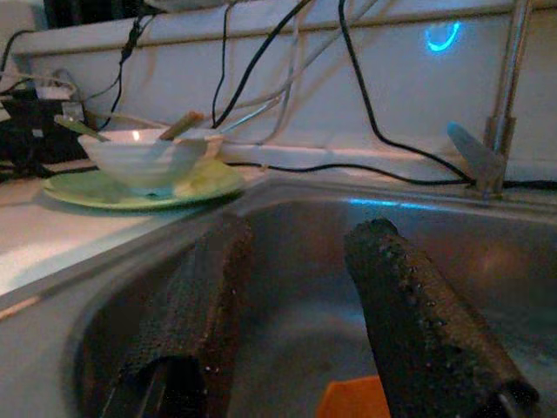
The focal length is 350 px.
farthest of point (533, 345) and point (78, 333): point (533, 345)
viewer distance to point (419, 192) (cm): 38.9
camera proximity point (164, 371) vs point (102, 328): point (164, 371)
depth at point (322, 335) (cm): 39.1
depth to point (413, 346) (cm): 6.4
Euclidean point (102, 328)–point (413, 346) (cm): 17.2
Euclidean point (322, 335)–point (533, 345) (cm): 21.4
